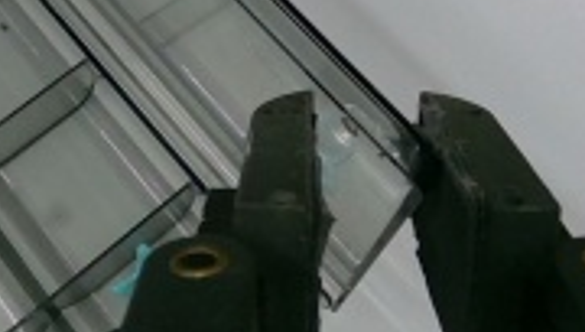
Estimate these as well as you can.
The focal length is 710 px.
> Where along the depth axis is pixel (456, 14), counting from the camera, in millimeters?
276 mm.
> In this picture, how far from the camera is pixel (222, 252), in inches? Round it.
3 in.
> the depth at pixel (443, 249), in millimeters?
87 mm.
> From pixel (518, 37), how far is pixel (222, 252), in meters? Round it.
0.23 m.
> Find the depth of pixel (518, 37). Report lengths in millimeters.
273 mm.
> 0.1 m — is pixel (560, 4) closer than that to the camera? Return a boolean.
False
